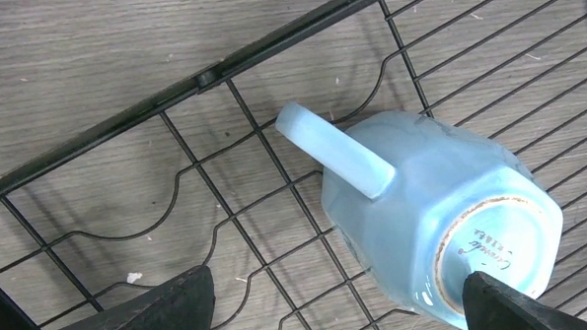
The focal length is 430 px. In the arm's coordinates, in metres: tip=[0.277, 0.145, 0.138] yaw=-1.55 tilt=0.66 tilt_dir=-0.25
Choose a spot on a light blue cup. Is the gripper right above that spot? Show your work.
Light blue cup: at (439, 209)
Where the gripper would land: (300, 212)
Gap right in the picture ~ 0.035 m
Gap up in the picture ~ 0.024 m
Picture right, in the arm's axes = (cos(yaw), sin(yaw)) = (cos(-1.55), sin(-1.55)) = (0.021, -1.000)
Picture up, in the arm's axes = (-sin(yaw), cos(yaw)) = (1.000, 0.021)
Move = gap right * picture right + gap up * picture up = 0.035 * (0.021, -1.000) + 0.024 * (1.000, 0.021) = (0.025, -0.034) m
New position = tip + move = (0.277, 0.145) + (0.025, -0.034) = (0.302, 0.111) m
Distance to move = sqrt(0.025**2 + (-0.034)**2) = 0.042 m
Lined up (within 0.02 m)? 0.042 >= 0.02, so no
